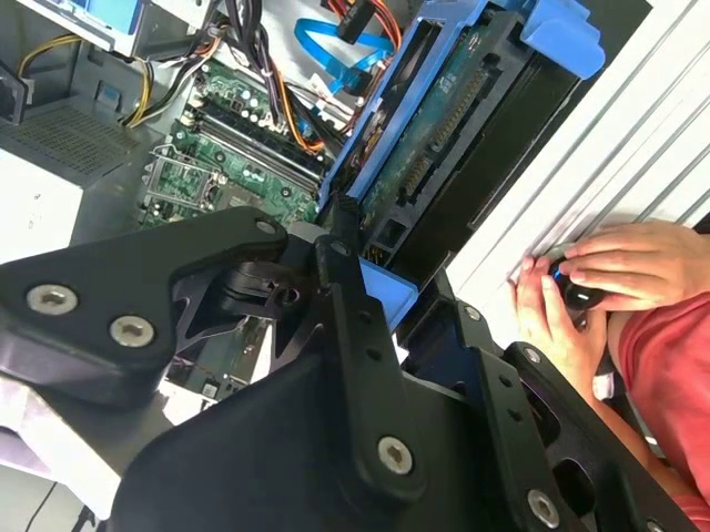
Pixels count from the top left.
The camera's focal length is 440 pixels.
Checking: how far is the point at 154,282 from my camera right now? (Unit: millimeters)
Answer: 77 mm
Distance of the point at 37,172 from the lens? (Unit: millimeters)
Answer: 314 mm
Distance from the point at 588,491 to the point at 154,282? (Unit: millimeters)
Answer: 95 mm
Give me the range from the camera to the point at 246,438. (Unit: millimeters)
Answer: 64 mm
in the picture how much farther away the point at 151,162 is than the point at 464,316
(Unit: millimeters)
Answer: 314 mm
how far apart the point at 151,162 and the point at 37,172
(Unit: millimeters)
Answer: 128 mm
